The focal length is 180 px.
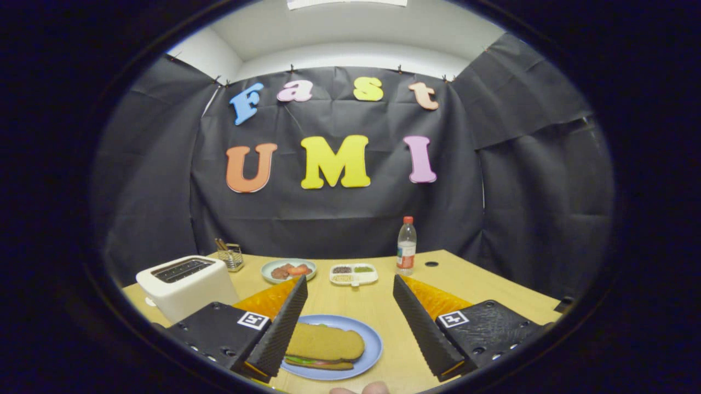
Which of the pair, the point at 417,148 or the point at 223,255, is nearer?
the point at 223,255

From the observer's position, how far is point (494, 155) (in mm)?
739

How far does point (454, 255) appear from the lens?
0.656 meters

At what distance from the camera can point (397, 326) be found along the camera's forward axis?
0.894 feet

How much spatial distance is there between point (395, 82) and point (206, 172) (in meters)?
1.368

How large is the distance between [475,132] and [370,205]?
2.892ft

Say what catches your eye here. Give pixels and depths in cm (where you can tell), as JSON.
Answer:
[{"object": "plated sandwich", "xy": [324, 347]}, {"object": "wooden table", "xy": [383, 306], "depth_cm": 36.4}]

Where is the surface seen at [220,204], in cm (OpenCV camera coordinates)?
(-75.3, 2.7, 76.7)

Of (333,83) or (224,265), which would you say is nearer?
(224,265)

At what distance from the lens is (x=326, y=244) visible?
859 millimetres

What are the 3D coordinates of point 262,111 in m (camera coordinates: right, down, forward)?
(-0.573, -0.624, 0.831)

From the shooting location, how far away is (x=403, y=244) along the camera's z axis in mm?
547

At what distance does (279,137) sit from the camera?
0.859 meters

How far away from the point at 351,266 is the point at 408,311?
0.575 meters

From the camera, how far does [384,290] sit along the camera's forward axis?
455 millimetres

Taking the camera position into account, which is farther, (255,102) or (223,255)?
(255,102)

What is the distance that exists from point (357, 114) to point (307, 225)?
75.9 cm

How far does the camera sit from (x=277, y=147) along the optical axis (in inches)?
33.74
